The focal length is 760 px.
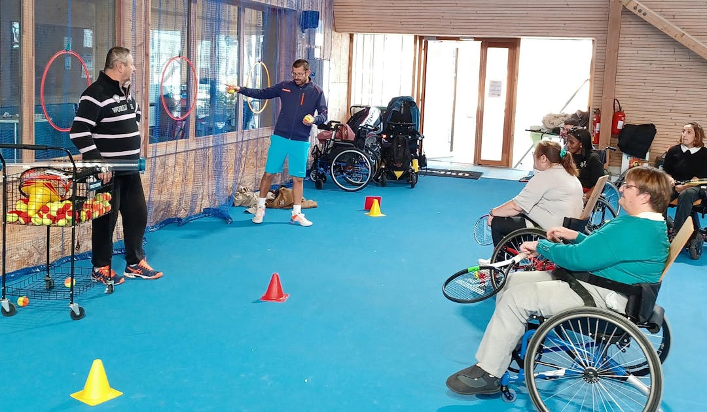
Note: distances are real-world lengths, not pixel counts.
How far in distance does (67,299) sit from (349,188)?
4.93m

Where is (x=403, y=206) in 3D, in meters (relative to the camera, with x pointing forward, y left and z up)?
(8.32, -0.55, 0.00)

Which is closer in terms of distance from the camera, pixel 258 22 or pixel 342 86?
pixel 258 22

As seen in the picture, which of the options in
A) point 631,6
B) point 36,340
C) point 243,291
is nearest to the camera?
point 36,340

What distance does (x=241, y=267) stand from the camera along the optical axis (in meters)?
5.57

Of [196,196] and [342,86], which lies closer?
[196,196]

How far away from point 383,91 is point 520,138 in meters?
2.56

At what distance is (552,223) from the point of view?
477 cm

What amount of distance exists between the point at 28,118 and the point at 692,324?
447cm

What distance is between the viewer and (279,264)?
5.68m

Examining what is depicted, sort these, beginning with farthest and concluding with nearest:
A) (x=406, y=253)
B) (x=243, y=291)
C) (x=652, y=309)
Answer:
(x=406, y=253) > (x=243, y=291) > (x=652, y=309)

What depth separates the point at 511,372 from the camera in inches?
146

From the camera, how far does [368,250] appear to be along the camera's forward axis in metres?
6.26

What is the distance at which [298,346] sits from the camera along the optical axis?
4.04 meters

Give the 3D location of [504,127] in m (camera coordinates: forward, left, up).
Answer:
(11.74, -2.34, 1.22)

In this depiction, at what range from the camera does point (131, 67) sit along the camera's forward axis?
4734 mm

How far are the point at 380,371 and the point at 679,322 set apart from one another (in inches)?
84.4

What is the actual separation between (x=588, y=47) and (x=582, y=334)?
34.2 ft

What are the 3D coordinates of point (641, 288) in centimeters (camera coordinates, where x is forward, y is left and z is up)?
(323, -123, -35)

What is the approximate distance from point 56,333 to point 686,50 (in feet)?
29.0

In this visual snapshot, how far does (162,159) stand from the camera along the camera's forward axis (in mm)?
6508

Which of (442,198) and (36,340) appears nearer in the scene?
(36,340)

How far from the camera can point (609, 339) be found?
312 cm
